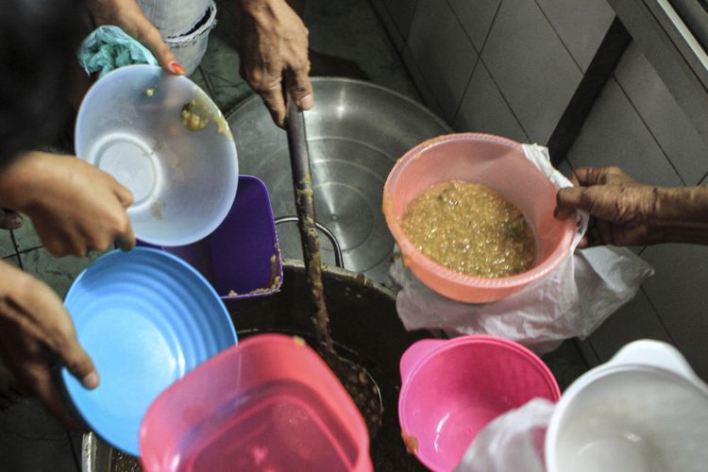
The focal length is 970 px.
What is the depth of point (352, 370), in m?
1.220
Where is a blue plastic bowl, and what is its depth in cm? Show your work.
Pixel: (141, 336)
Endpoints: (99, 434), (173, 257)
Span in pixels = sqrt((173 - 99)**2 + (434 - 257)**2) = 192 px
True span ~ 19.3 cm
Distance = focal length * true span / span in pixels = 970 * 19.3 / 192 = 97.5 cm
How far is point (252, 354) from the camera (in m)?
0.852
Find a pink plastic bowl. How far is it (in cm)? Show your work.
Pixel: (493, 175)
Endpoints: (398, 160), (559, 261)
Span in pixels = sqrt((559 - 398)**2 + (261 - 160)**2) = 190 px
True span ~ 21.9 cm
Distance = focal length * true span / span in pixels = 970 * 21.9 / 190 = 111.8 cm
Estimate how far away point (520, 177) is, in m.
1.124
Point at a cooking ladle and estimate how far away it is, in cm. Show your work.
Pixel: (312, 267)
Endpoints: (290, 100), (369, 434)
Span in pixels = sqrt((369 - 290)**2 + (434 - 100)**2) = 343 px
True span ~ 39.0 cm
Distance = focal length * true span / span in pixels = 970 * 39.0 / 343 = 110.3 cm
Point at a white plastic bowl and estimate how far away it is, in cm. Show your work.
Pixel: (160, 153)
Endpoints: (108, 74), (211, 230)
Span in pixels = sqrt((211 - 108)**2 + (230 - 74)**2) = 187 px
True span ~ 19.8 cm
Distance = focal length * true span / span in pixels = 970 * 19.8 / 187 = 102.7 cm
